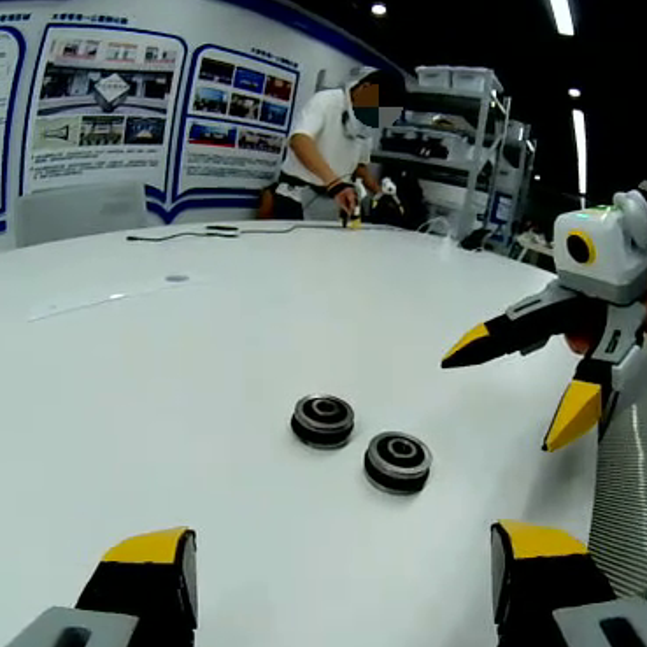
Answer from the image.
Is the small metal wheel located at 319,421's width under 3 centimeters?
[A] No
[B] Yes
[A]
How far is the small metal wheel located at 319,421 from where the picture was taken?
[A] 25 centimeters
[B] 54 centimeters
[A]
